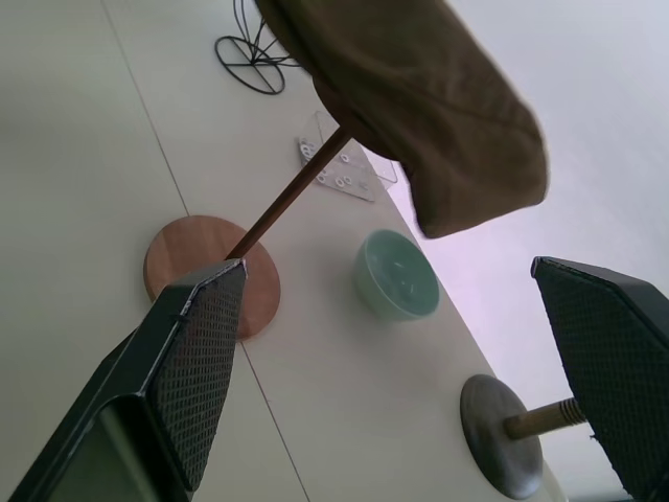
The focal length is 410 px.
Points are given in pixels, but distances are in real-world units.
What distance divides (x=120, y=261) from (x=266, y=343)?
0.157m

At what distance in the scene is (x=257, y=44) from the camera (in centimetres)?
73.6

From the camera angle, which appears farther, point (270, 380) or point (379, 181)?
point (379, 181)

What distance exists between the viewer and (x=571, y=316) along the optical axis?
0.087 meters

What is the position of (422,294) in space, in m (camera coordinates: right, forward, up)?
(0.129, 0.570, -0.062)

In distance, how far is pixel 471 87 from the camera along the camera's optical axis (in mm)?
188

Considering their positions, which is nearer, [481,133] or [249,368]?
[481,133]

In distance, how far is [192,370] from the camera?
70 millimetres

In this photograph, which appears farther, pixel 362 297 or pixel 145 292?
pixel 362 297

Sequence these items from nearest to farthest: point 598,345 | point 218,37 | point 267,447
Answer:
point 598,345 → point 267,447 → point 218,37

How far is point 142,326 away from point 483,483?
55.7 cm

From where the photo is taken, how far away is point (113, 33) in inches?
20.54

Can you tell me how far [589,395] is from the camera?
0.265 feet

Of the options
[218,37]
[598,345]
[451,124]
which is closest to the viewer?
[598,345]

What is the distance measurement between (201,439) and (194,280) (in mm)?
29

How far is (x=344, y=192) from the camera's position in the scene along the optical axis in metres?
0.662

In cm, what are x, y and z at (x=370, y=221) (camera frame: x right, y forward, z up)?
(6.6, 66.6, 4.6)

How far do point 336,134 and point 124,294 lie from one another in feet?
0.750

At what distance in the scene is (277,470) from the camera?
356 millimetres

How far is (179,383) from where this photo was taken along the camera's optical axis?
65mm

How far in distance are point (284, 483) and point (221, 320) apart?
32.9 centimetres

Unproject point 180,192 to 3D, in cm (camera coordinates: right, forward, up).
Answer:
(-16.4, 45.2, 6.2)

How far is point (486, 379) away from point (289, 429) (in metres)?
0.346
